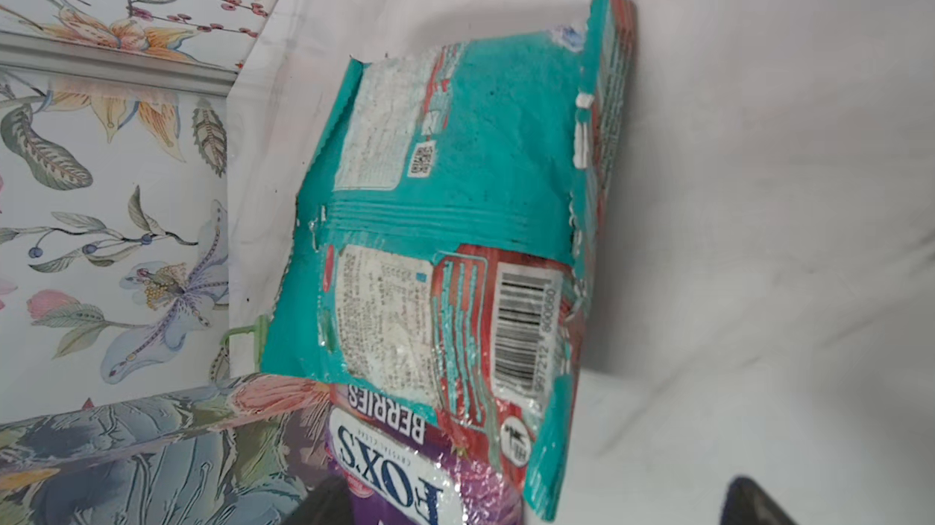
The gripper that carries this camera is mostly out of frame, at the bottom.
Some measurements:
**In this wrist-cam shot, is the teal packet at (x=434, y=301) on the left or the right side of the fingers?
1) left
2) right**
1) left

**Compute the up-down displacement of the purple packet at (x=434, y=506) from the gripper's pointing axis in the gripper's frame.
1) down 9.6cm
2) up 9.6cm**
1) down 9.6cm

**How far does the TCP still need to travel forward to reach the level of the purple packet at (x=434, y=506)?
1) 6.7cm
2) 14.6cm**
1) 6.7cm

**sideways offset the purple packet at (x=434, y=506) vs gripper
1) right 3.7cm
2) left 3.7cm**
2) left 3.7cm

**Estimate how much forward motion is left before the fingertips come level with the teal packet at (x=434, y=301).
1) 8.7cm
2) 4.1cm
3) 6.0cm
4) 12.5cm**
3) 6.0cm

